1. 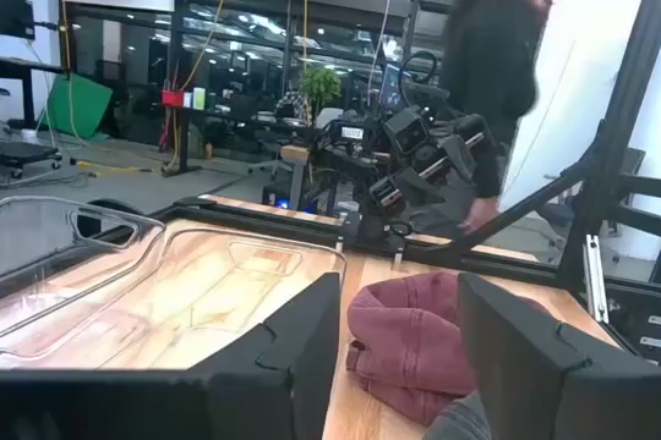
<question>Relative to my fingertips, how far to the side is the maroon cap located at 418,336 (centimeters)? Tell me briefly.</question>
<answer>Probably 3 cm to the right.</answer>
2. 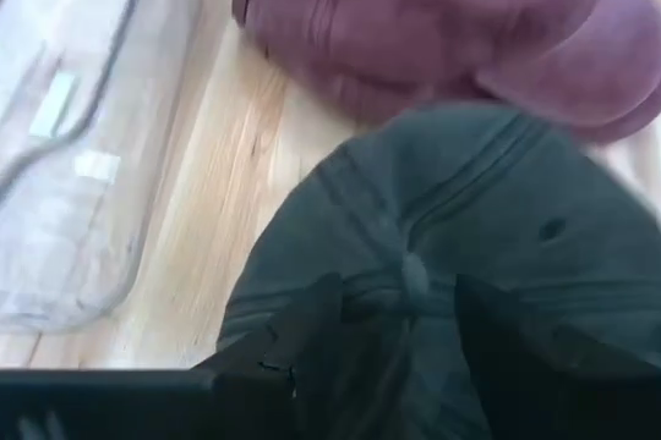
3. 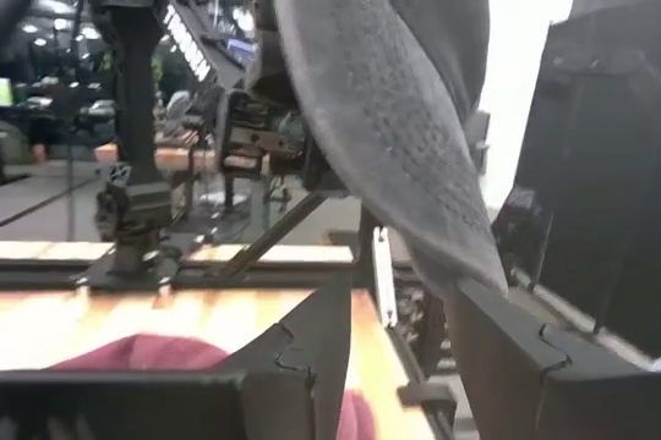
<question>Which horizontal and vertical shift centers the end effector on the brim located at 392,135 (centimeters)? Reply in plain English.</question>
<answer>Needs 0 cm to the left and 4 cm up to point at the brim located at 392,135.</answer>
